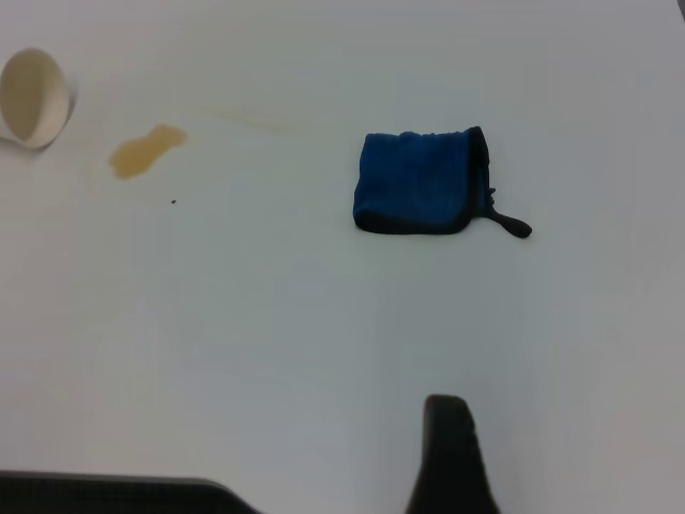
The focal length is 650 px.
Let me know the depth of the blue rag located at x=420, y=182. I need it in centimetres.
58.6 centimetres
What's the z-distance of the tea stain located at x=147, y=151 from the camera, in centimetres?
63.0 centimetres
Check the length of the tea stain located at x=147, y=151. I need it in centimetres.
7.8 centimetres
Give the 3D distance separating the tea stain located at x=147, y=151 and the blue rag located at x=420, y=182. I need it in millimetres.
263 millimetres
